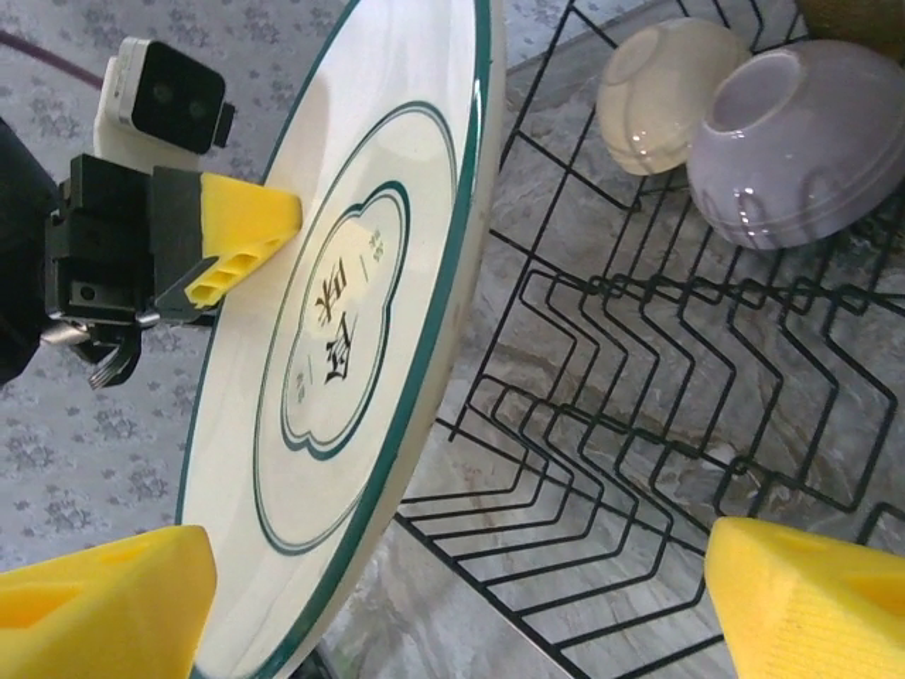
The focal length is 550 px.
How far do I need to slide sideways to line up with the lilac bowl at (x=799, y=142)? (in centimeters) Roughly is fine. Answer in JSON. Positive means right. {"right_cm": 17}
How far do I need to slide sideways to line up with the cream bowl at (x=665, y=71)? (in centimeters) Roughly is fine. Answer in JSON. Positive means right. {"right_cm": 14}
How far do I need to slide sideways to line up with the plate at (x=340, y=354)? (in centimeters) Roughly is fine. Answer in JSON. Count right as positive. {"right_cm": -3}
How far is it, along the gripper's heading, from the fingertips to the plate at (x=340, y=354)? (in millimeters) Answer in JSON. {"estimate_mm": 69}
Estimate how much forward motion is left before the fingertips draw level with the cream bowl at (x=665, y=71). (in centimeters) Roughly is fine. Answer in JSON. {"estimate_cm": 34}
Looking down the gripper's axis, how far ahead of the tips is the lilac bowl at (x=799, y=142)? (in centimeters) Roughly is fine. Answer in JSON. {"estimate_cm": 21}
